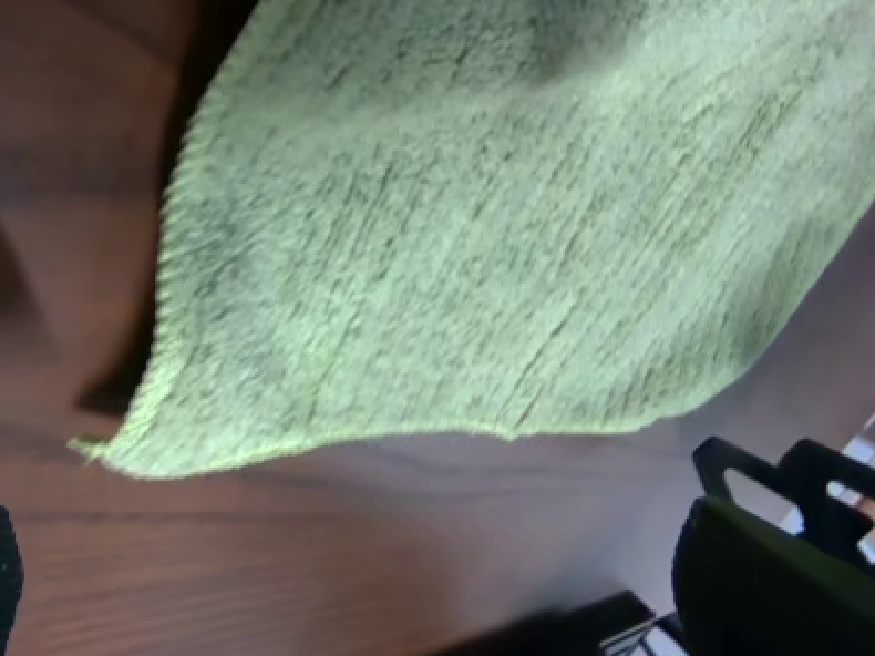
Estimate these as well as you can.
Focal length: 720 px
the green cloth at [581, 91] horizontal side vs hand:
Right
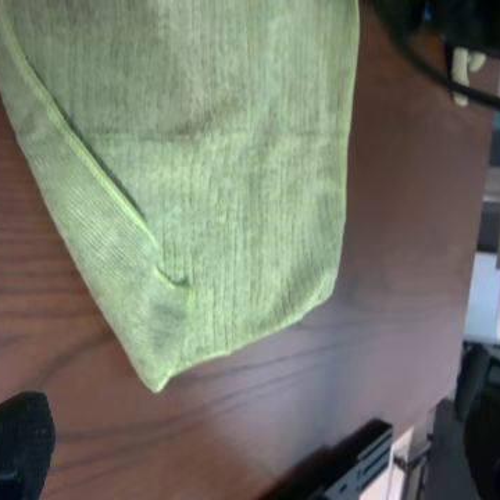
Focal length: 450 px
the green cloth at [178, 99] horizontal side vs hand:
Left
